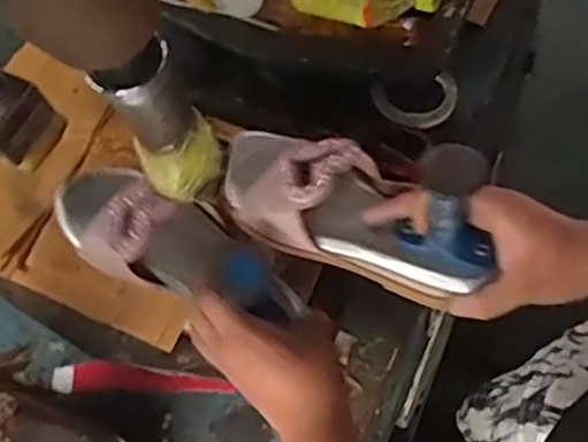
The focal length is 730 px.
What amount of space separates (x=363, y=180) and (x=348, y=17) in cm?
24.5

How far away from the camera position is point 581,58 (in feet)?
6.629

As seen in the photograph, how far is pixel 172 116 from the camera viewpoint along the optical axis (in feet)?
1.448

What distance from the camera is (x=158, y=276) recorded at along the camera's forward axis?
2.017ft

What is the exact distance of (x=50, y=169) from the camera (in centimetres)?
68.7

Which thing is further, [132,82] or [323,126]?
[323,126]

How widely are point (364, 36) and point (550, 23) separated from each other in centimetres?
141.6

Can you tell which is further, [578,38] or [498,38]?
[578,38]

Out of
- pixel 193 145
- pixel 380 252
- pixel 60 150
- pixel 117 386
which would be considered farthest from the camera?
pixel 117 386

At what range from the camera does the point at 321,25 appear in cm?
75.7

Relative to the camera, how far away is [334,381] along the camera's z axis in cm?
52.2

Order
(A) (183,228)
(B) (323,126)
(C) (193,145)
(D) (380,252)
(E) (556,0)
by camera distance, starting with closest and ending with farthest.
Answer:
(C) (193,145), (D) (380,252), (A) (183,228), (B) (323,126), (E) (556,0)

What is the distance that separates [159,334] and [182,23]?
0.346 metres

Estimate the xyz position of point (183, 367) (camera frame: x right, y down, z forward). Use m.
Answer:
(-0.094, 0.126, 0.637)

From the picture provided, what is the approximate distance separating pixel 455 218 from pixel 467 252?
0.121ft

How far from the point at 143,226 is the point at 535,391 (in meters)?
0.448

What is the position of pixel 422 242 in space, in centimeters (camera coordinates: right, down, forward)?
(9.1, 1.5, 50.9)

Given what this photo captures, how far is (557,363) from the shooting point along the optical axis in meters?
0.753

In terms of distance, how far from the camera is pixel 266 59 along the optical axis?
77.6 cm

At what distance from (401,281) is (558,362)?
0.322 meters

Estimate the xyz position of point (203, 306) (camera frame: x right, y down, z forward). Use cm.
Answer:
(-6.8, 6.4, 55.8)

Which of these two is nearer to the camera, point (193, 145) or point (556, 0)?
point (193, 145)

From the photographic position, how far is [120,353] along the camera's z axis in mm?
644
